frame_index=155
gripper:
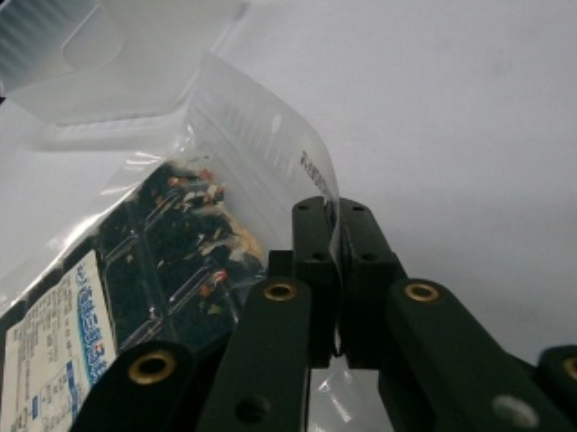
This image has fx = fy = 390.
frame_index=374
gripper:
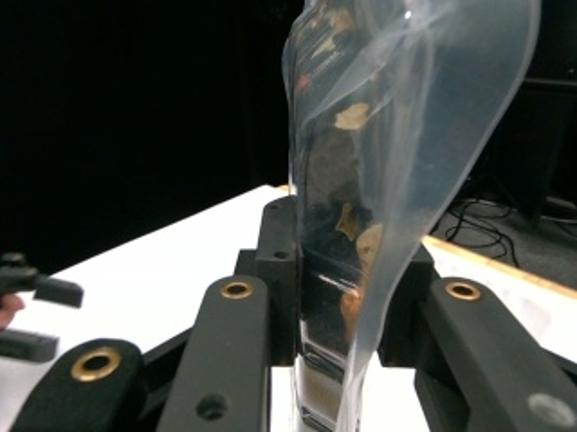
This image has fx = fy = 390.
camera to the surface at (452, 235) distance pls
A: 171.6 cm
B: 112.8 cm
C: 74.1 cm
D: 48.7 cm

A

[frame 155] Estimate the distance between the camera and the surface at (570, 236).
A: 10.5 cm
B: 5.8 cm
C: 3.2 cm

A

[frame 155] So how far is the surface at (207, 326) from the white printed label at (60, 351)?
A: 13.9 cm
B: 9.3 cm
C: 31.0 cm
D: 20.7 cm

B

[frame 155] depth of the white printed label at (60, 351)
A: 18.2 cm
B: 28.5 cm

A

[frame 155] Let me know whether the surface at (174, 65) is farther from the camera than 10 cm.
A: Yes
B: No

A

